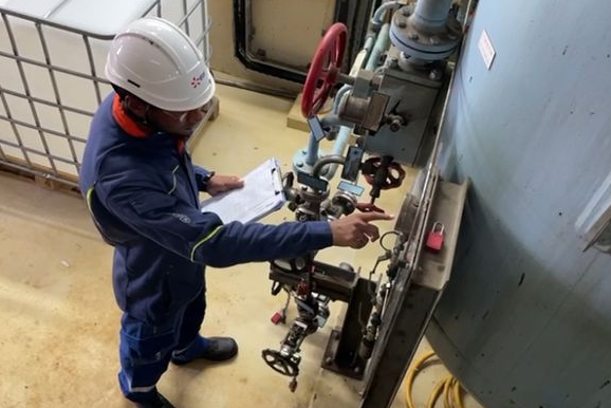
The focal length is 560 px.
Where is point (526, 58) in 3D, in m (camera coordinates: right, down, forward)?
(0.28, -0.19, 0.71)

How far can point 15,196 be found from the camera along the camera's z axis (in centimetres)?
198

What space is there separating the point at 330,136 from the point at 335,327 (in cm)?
56

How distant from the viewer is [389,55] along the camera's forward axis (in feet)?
3.85

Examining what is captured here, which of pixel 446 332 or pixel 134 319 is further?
pixel 134 319

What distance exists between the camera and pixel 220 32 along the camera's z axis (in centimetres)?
248

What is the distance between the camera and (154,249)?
1139mm

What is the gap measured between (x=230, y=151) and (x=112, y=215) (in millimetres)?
1184

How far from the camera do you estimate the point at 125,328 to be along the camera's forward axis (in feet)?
4.26

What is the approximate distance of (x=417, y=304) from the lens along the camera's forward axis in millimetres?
828

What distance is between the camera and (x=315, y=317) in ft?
4.60

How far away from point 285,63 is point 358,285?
145 cm

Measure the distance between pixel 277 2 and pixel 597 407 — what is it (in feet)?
6.38

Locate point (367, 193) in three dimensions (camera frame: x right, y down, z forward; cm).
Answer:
(22, -4, 196)

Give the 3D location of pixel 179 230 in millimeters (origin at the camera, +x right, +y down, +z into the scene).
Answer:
(-223, 48, 990)

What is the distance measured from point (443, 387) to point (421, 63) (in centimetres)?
93

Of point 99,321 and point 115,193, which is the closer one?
point 115,193

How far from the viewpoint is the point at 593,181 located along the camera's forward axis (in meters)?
0.65

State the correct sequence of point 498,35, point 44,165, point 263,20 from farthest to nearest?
1. point 263,20
2. point 44,165
3. point 498,35

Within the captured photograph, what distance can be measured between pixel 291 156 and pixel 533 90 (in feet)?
5.17

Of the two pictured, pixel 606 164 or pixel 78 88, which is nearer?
pixel 606 164

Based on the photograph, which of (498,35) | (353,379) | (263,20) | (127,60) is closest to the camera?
(498,35)

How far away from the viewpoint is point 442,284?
2.57 feet
